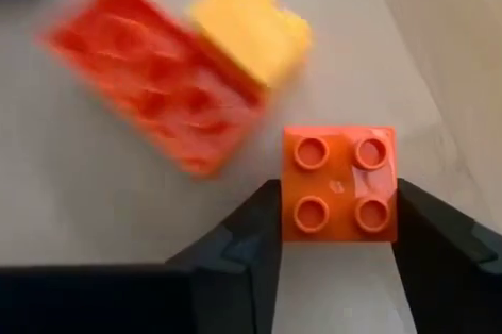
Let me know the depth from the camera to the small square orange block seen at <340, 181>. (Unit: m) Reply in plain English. The camera sees the small square orange block seen at <340, 181> at a depth of 0.092 meters.
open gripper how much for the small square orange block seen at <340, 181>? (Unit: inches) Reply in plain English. To grasp the small square orange block seen at <340, 181>, the gripper must open about 1.2 inches.
